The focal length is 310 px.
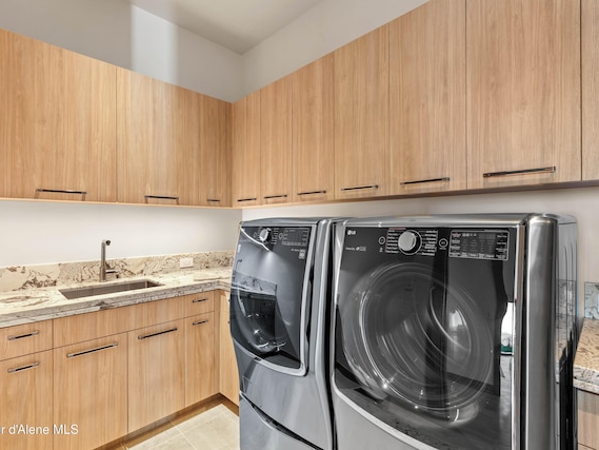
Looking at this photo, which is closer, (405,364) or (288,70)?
(405,364)

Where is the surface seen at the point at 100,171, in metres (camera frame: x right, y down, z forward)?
(-1.29, -0.35, 2.06)

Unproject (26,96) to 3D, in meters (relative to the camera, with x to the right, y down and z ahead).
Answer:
(-1.54, -0.73, 1.80)

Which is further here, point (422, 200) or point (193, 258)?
point (193, 258)

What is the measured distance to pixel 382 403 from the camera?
1077 mm

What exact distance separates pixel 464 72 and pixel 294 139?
108cm

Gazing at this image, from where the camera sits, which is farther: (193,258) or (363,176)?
(193,258)

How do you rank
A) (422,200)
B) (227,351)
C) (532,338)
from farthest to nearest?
(227,351) → (422,200) → (532,338)

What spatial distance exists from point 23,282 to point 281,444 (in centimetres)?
191

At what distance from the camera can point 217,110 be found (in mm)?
2631

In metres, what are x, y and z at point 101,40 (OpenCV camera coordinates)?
(-1.47, -1.37, 2.36)

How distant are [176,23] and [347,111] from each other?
1953 mm

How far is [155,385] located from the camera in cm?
203

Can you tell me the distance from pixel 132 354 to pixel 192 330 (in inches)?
15.3

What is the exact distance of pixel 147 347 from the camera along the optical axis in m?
1.99

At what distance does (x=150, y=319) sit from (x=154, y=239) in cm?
84

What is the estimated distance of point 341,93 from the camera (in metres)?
1.83

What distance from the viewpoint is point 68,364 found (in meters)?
1.70

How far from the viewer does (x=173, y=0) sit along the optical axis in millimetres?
2416

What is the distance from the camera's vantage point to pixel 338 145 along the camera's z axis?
1849 mm

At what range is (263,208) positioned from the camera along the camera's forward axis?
284 centimetres

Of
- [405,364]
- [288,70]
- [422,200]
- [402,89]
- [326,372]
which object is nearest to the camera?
[405,364]

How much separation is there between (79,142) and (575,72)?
2.51 m
